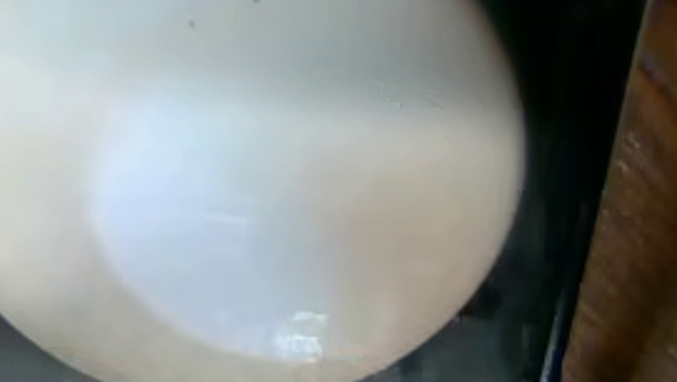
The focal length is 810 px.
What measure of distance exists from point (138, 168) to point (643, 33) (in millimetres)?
48

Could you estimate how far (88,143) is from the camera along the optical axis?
7.4cm

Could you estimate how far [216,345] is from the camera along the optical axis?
87 mm

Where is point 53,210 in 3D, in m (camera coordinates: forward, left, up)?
(0.078, 0.029, -0.002)

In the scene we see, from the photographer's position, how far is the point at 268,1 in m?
0.069

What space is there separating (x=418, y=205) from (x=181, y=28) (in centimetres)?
2.8

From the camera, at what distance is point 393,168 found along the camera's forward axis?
3.08 inches

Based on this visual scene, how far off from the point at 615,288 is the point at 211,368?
0.146ft

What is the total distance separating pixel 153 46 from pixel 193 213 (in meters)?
0.017

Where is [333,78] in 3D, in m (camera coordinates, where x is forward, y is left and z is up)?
(0.073, 0.001, 0.010)

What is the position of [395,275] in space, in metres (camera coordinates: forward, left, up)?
(0.084, -0.005, -0.008)

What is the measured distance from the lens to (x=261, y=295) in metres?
0.084

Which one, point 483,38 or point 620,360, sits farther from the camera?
point 620,360

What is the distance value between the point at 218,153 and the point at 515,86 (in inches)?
1.09

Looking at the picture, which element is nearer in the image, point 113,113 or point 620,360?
point 113,113

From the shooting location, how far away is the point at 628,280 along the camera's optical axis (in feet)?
0.306

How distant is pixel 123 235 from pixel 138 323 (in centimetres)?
1.1

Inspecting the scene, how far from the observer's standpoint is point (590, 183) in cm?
8.4

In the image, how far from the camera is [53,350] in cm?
8.8

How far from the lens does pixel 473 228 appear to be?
0.272 ft
